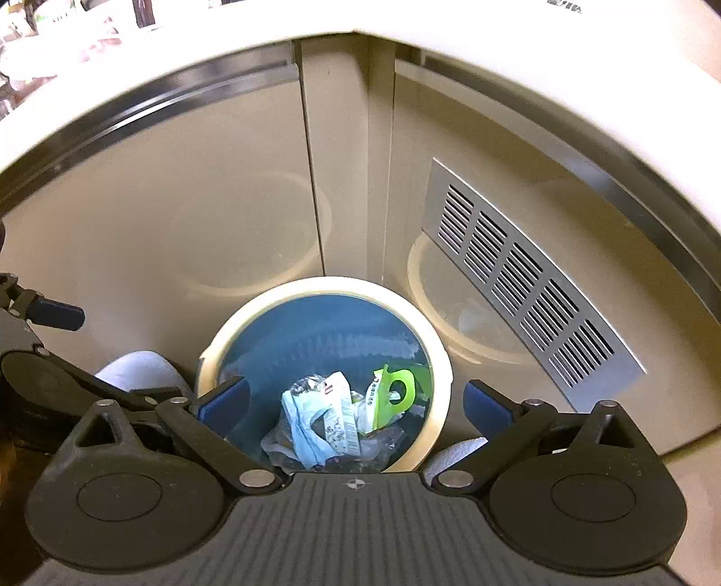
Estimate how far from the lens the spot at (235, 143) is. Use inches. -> 10.6 inches from the camera.
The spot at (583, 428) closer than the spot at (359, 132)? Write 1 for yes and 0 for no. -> 1
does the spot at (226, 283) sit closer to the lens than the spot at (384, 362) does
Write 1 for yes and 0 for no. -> 1
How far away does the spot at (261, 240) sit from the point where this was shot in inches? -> Roughly 14.7 inches from the viewpoint.
